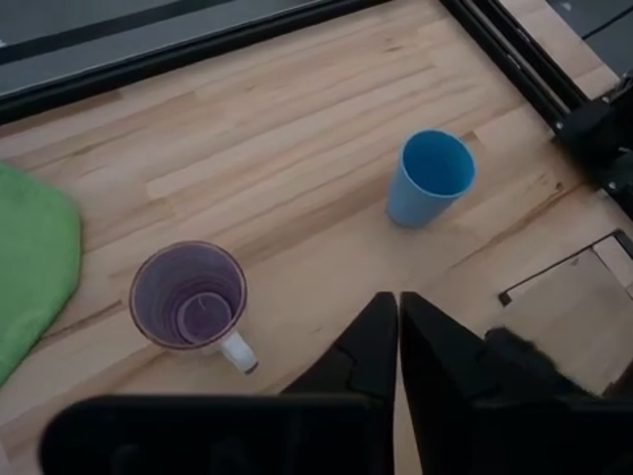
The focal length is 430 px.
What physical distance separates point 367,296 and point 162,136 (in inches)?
11.69

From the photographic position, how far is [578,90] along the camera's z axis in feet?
2.019

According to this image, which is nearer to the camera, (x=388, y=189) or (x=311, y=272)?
(x=311, y=272)

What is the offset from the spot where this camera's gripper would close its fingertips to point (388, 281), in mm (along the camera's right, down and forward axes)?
(60, 29, 365)

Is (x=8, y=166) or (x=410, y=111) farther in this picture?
(x=410, y=111)

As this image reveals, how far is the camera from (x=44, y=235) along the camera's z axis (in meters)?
0.440

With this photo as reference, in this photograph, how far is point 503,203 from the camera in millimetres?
533

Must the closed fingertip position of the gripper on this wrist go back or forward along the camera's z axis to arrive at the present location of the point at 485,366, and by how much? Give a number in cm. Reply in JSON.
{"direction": "back", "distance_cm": 4.3}

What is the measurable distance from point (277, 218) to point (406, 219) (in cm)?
14.5

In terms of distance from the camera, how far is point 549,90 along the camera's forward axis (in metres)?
0.613

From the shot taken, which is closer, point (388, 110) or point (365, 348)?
point (365, 348)

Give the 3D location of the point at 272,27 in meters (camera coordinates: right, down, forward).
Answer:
(-0.058, -0.283, 0.584)

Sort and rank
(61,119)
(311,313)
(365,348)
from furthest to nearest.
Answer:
(61,119) > (311,313) > (365,348)

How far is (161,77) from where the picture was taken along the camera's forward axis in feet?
1.783

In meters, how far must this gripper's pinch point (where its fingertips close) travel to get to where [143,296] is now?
0.286

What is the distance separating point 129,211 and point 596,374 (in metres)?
0.467

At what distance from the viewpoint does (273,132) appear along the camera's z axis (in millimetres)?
531

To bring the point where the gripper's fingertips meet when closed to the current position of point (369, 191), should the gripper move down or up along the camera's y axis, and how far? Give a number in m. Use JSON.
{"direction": "up", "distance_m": 0.075}

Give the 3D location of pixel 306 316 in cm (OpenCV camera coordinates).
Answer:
(-0.9, 8.2, 44.8)

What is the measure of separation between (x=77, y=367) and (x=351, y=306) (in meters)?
0.263

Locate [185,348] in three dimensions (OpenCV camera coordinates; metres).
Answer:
(-0.096, 0.083, 0.326)

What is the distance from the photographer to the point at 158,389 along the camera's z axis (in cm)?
40.8

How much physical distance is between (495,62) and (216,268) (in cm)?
53.0

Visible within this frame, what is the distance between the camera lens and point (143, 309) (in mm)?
344

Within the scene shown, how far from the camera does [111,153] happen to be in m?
0.496

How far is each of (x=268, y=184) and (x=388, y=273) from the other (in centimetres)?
17.2

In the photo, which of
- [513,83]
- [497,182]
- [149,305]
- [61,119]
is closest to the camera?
[149,305]
